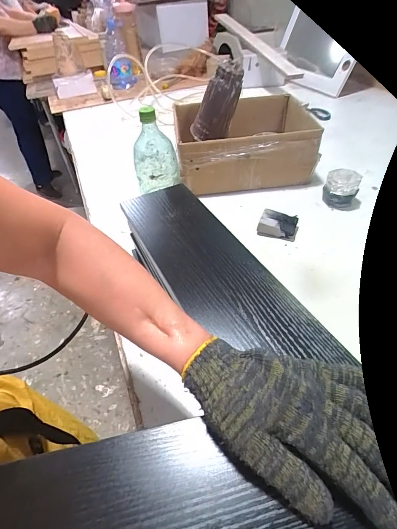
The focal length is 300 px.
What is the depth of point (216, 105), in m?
0.602
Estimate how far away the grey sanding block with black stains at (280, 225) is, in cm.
59.2
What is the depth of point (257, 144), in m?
0.700
